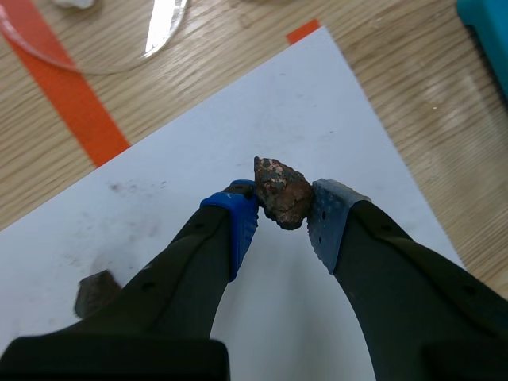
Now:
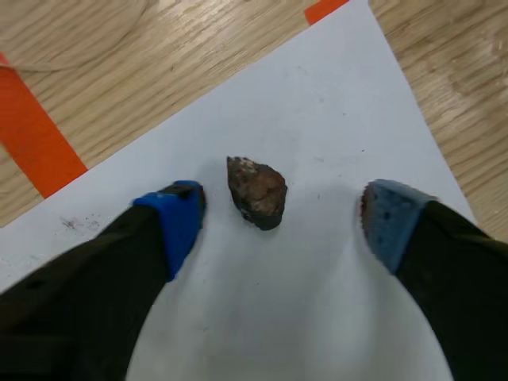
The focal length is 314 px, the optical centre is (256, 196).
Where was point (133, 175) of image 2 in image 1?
[164, 149]
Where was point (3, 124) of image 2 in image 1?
[70, 112]
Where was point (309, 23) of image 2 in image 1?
[290, 43]
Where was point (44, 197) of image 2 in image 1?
[97, 166]
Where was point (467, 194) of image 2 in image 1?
[408, 164]
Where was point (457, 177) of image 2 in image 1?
[400, 151]
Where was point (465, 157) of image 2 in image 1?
[404, 137]
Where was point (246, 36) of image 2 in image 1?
[246, 52]
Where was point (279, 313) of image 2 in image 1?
[274, 257]
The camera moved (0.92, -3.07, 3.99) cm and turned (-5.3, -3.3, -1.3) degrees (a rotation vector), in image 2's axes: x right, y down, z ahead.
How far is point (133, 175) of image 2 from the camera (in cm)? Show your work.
Same point in image 1: (164, 149)
Lens distortion: small
Without the rotation = (164, 149) rotated by (5.3, 3.3, 1.3) degrees = (183, 118)
Shift in y = 118 - 175 = -57 px
Pixels from centre = 118 - 196 = -78 px
Depth = (focal length · move down - pixels from centre · move ahead) / shift = (314 · (-3.07) - (-78) · 3.99) / (-57) = (-963.98 - (-311.22)) / (-57) = -652.76 / (-57) = 11.5 cm
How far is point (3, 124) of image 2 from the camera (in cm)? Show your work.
Same point in image 1: (70, 112)
Lens distortion: small
Without the rotation = (70, 112) rotated by (5.3, 3.3, 1.3) degrees = (91, 79)
Shift in x = 91 - 3 = 88 px
Pixels from centre = 91 - 256 = -165 px
Depth = (focal length · move right - pixels from centre · move ahead) / shift = (314 · 0.92 - (-165) · 3.99) / 88 = (288.88 - (-658.35)) / 88 = 947.23 / 88 = 10.8 cm
